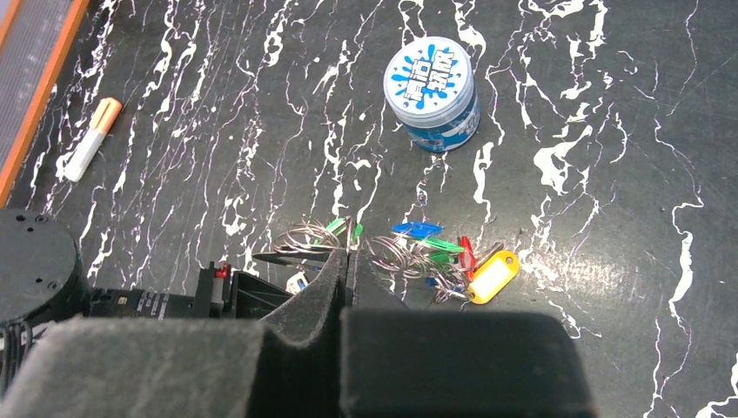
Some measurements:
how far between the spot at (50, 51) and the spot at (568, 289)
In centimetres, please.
Around 76.1 cm.

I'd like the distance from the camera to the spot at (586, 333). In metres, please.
Roughly 0.265 m.

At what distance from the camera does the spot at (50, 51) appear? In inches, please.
Somewhere near 22.5 in.

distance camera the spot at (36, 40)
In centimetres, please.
Estimated at 58.9 cm.

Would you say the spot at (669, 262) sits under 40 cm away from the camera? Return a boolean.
True

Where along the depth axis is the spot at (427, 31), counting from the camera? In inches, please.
It's 14.1 in away.

